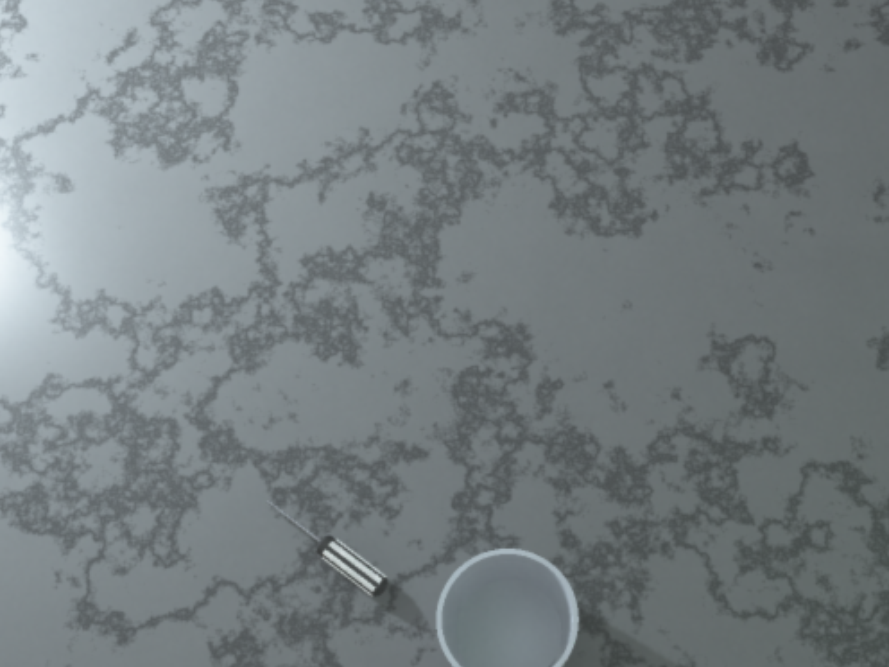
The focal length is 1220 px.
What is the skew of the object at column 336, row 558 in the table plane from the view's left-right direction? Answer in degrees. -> 38 deg
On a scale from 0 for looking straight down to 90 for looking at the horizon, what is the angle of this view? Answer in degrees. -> 23 deg
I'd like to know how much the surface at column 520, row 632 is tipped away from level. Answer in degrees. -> 0 deg
